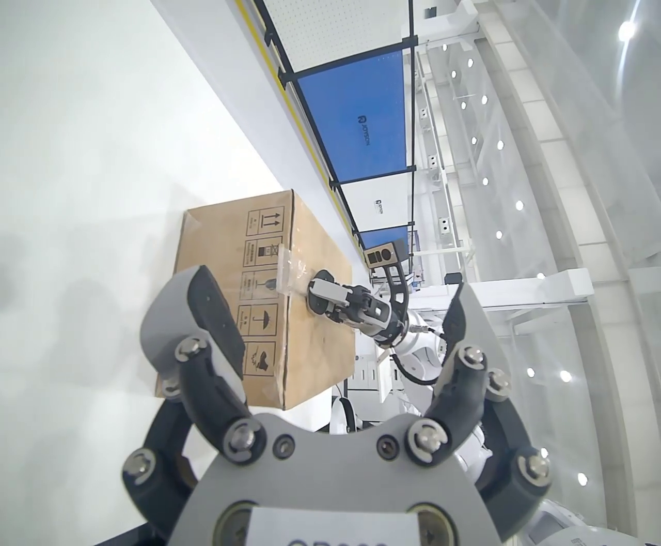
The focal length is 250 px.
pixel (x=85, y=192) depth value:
0.2 m
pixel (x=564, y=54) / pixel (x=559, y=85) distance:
0.5 m
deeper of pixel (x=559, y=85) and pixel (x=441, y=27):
pixel (x=441, y=27)
